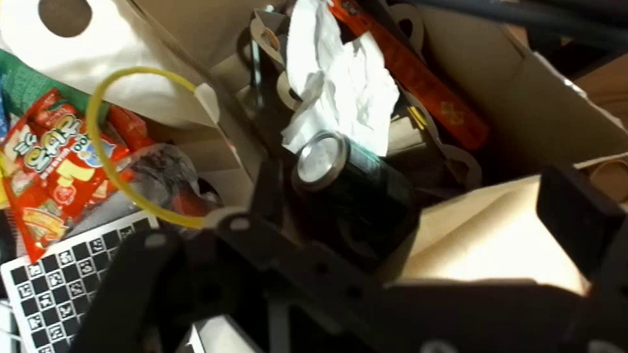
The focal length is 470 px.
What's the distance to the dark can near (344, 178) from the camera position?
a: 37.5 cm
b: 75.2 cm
a
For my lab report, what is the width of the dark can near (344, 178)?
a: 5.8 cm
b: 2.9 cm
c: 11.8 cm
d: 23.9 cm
a
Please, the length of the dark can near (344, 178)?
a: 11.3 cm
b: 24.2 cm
a
